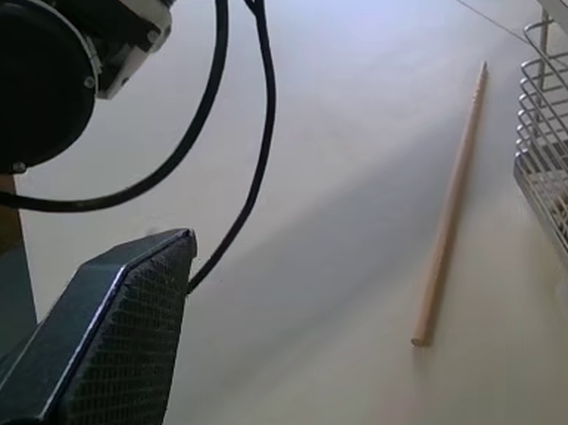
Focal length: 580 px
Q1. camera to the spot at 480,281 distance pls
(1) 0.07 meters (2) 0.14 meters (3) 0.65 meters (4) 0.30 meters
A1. (4)

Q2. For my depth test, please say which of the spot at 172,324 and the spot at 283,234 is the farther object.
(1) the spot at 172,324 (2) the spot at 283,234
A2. (2)

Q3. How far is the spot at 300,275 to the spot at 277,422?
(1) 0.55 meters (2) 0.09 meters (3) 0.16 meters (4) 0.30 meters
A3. (2)

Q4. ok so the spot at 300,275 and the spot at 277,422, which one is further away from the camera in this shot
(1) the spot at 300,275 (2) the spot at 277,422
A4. (1)

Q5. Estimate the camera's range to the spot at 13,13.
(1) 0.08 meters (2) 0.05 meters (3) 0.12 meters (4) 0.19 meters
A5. (4)

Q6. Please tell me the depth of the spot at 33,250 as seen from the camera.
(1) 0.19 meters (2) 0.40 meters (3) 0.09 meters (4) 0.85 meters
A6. (2)

